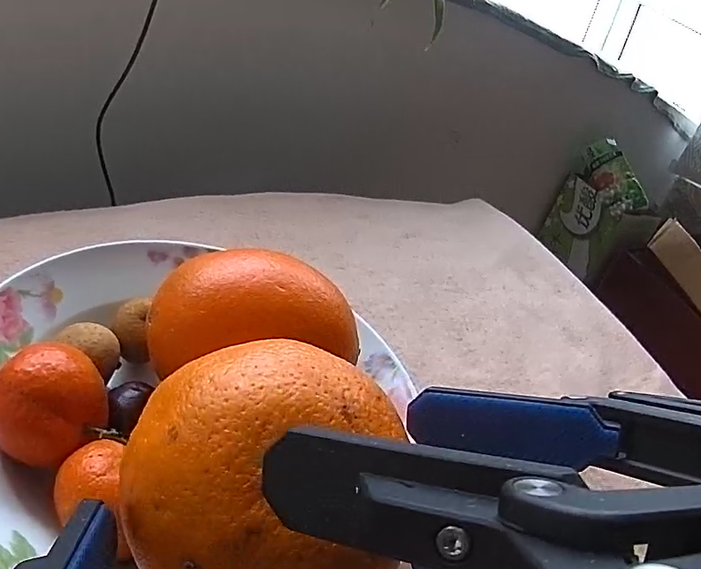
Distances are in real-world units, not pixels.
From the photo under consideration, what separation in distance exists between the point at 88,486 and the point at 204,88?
0.385 m

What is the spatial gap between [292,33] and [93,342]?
1.217ft

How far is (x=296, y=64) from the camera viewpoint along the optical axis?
1.547 feet

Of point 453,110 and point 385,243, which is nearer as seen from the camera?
point 385,243

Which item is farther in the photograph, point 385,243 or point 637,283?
point 637,283

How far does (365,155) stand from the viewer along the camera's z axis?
1.916 feet

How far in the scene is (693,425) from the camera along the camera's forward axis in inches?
4.37

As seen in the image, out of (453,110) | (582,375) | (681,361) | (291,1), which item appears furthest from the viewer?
(681,361)

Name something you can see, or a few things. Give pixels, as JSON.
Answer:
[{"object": "big orange", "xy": [262, 487]}, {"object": "dark fruit", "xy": [129, 403]}]

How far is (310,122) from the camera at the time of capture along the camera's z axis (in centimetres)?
52.0

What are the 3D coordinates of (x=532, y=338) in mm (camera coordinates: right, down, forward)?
(119, 32, 338)

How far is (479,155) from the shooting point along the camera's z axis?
0.685m

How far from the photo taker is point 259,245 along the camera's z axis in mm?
319

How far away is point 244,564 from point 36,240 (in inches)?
9.33

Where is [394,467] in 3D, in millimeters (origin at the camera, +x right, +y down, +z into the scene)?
(7, 28, 79)

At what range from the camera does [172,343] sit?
0.557ft

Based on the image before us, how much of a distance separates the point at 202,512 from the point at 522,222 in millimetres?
818

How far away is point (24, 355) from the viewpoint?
14.1 centimetres
